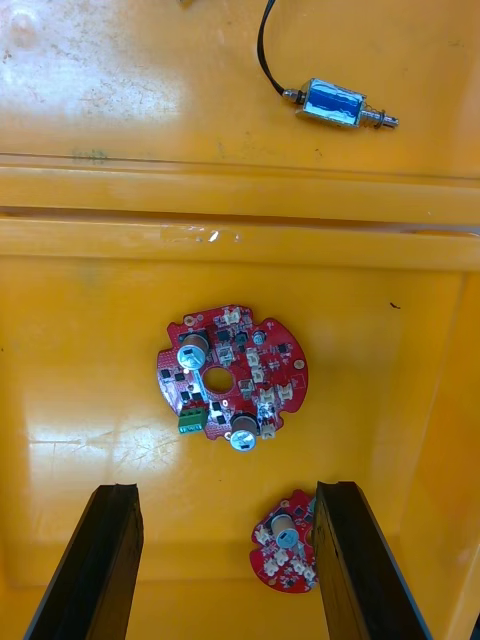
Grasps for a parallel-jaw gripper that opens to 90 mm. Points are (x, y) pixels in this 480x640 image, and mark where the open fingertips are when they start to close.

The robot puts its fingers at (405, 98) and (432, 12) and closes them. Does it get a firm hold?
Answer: No

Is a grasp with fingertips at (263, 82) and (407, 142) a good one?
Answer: Yes

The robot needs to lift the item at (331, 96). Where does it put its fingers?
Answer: [[327, 148], [352, 70]]

